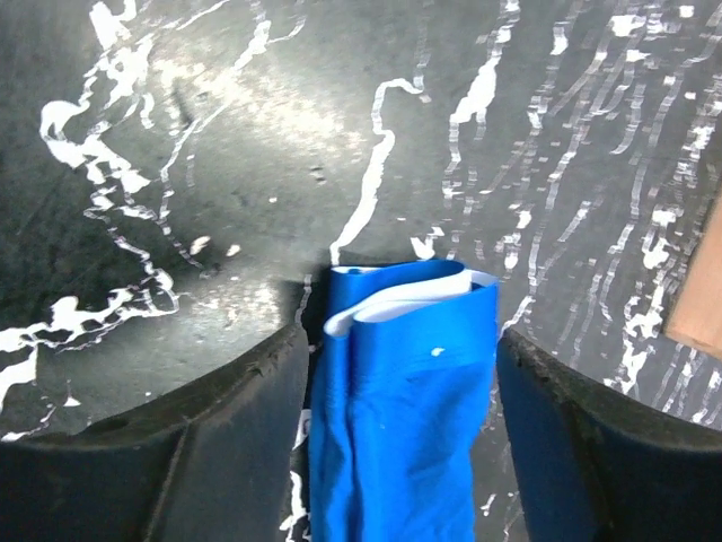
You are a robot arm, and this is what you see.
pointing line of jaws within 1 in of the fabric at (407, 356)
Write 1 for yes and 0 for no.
0
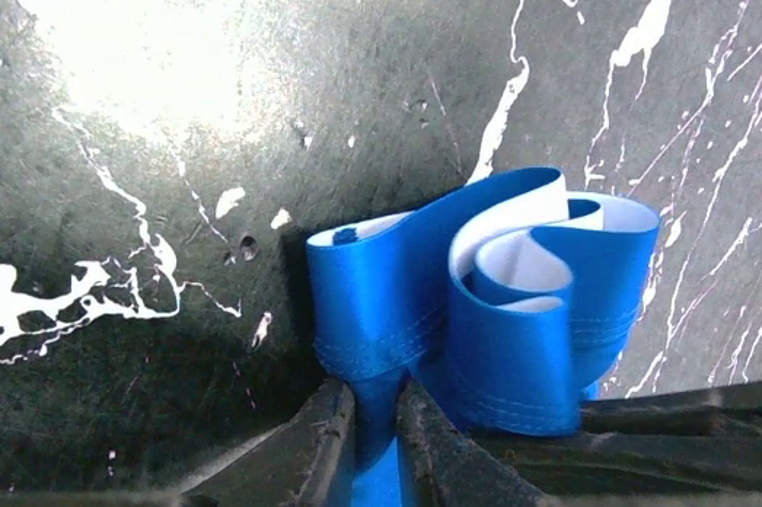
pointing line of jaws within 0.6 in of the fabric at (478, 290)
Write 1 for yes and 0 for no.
0
